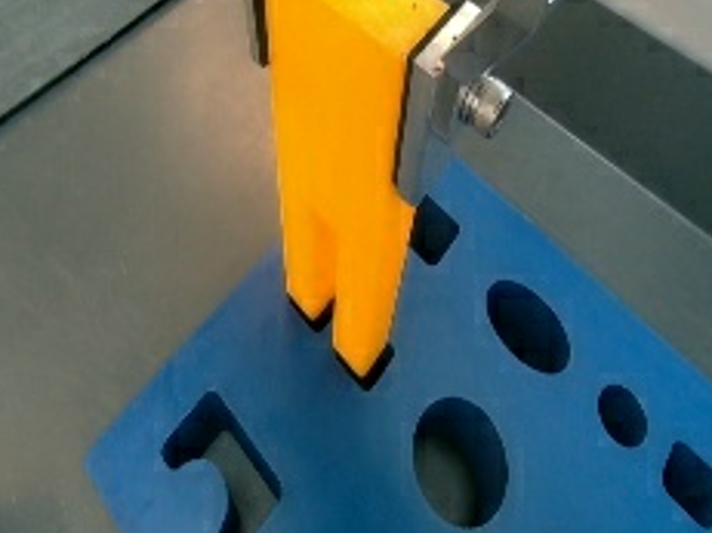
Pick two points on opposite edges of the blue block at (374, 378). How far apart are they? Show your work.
Physical size ≈ 26.5 cm
Edge pixels: (155, 378), (701, 378)
Size in the image = 701 − 155 = 546 px
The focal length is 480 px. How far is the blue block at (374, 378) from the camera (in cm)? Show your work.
Distance from the camera = focal length × physical size ÷ size in the image = 480 × 26.5 ÷ 546 = 23.3 cm
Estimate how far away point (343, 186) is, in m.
0.152
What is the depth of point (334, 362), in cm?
23.4
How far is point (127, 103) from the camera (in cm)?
37.0
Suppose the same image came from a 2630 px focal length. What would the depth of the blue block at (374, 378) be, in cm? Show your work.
Distance from the camera = focal length × physical size ÷ size in the image = 2630 × 26.5 ÷ 546 = 127.6 cm
